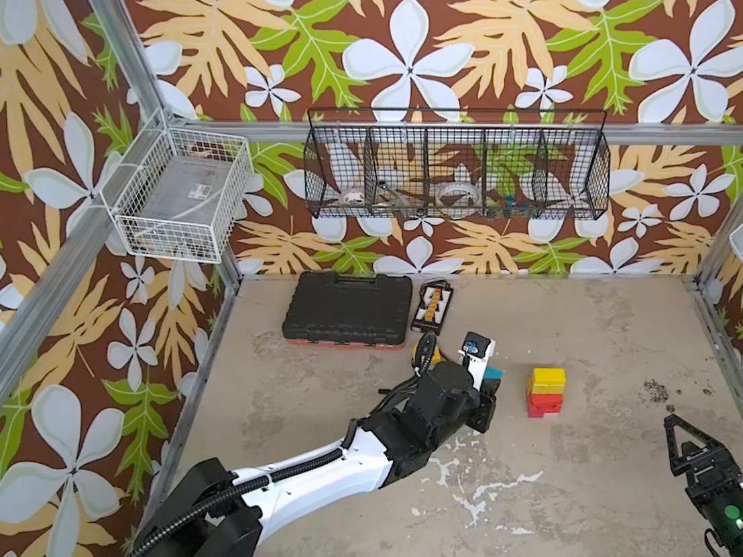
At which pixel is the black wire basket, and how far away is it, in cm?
(427, 162), 98.7 cm
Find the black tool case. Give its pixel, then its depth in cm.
(333, 310), 110.5 cm
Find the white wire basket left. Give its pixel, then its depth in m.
(178, 193), 0.869 m
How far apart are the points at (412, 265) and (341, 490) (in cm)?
78.2
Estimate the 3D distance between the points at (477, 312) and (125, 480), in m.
0.768
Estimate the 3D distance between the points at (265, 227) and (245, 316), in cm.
21.6
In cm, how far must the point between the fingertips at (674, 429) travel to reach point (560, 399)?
29.9
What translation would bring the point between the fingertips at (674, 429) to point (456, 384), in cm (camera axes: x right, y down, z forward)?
-29.8, -6.7, -4.6
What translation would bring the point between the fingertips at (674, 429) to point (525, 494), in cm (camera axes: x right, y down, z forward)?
-16.6, 16.4, 22.4
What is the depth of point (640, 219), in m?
1.131
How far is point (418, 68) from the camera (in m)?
0.867
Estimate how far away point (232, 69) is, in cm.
87.5
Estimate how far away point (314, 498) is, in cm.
50.3
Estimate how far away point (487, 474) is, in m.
0.909
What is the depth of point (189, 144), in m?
0.947
